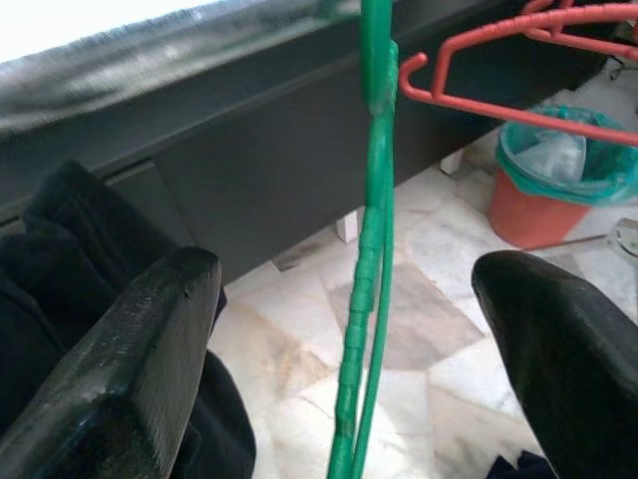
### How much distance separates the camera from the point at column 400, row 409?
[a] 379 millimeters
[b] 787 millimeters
b

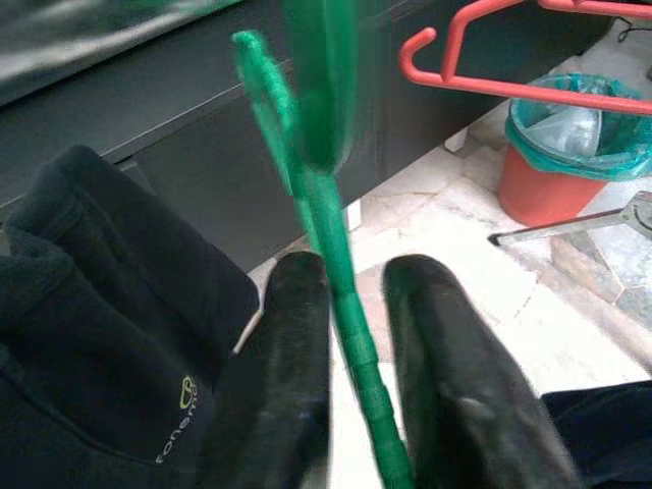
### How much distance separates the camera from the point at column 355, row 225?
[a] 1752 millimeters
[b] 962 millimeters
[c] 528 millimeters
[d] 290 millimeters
b

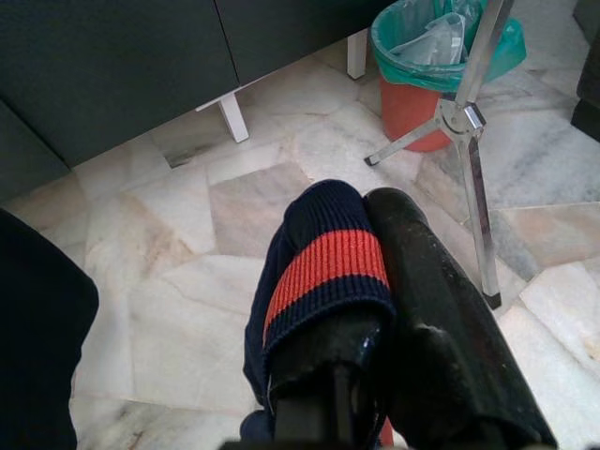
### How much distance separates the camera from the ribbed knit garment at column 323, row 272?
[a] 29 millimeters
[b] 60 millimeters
b

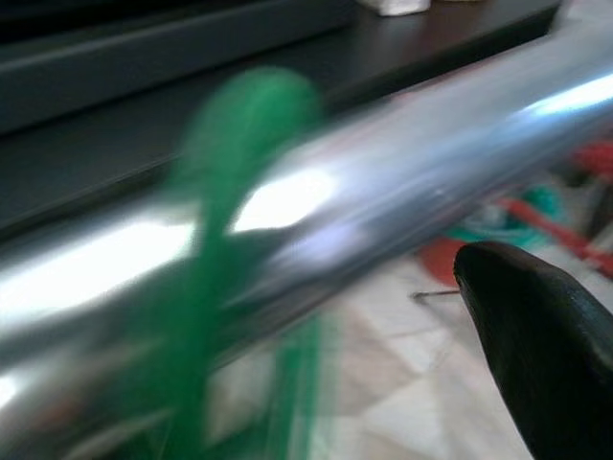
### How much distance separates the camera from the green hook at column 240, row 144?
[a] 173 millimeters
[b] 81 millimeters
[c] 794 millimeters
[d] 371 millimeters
b

